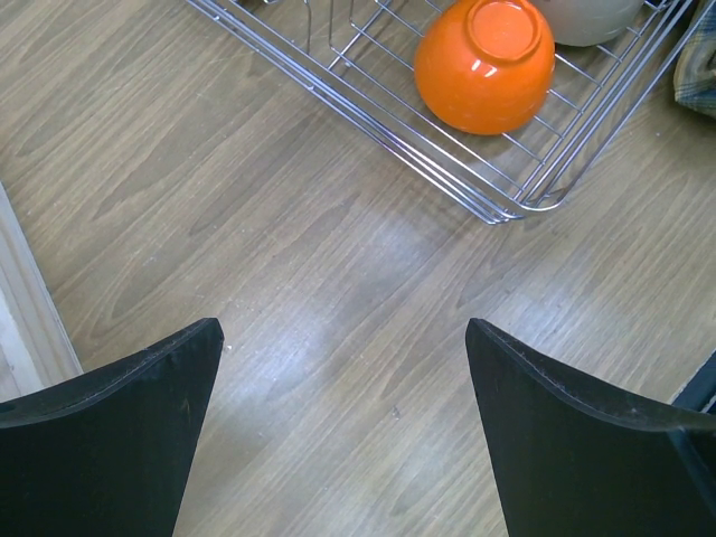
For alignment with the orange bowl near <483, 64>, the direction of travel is right.
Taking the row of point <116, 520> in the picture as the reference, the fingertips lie above it.
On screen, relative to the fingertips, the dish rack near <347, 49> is higher.
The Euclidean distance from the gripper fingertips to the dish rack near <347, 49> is 342 mm.
